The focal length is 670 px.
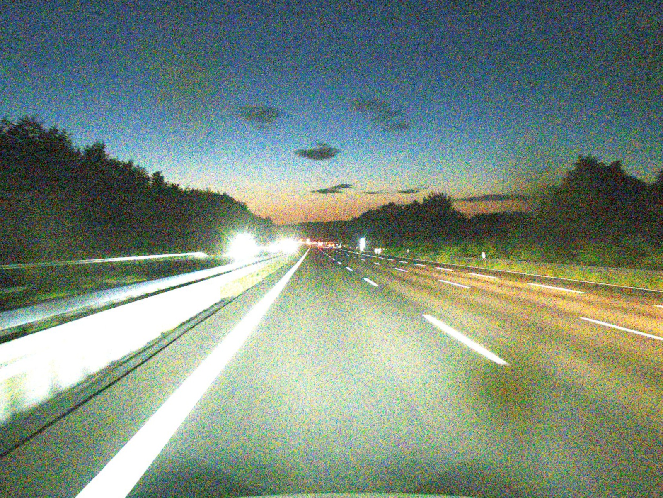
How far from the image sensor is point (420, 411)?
639 centimetres

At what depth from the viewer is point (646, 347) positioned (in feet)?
36.1

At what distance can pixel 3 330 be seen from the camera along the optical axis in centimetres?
607

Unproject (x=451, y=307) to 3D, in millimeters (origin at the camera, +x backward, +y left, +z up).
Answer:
(-17810, -3189, -1482)

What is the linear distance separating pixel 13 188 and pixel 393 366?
6197 cm

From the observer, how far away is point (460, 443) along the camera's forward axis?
5.39 meters

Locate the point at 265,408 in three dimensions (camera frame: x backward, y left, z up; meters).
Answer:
(-6.41, 0.63, -1.46)

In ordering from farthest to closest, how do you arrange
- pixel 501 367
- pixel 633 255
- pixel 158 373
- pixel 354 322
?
pixel 633 255
pixel 354 322
pixel 501 367
pixel 158 373

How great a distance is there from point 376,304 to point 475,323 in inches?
178

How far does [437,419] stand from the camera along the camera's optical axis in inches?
239

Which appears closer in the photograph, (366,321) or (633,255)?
(366,321)

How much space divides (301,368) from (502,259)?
4682 centimetres

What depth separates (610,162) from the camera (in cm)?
5494

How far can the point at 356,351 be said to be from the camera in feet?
32.7

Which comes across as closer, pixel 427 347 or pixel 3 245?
pixel 427 347

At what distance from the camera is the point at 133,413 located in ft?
20.5

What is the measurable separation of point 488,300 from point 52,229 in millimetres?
56707

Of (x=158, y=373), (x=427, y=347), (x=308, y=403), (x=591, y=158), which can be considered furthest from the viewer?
(x=591, y=158)

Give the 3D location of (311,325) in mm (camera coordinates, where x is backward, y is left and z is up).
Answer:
(-13197, 395, -1435)

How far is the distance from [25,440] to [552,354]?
7402 millimetres

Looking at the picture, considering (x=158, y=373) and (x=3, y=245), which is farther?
(x=3, y=245)

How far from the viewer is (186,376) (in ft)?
25.9

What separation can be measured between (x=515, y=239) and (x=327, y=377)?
52287 millimetres
